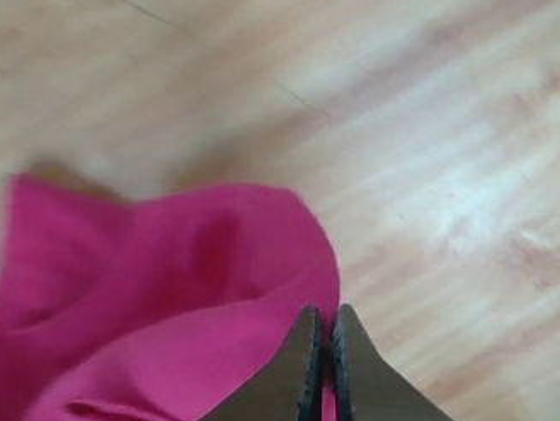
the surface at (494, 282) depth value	389 millimetres
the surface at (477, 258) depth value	386 millimetres
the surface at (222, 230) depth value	373 millimetres
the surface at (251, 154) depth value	379 millimetres
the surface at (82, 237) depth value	385 millimetres
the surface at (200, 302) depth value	373 millimetres
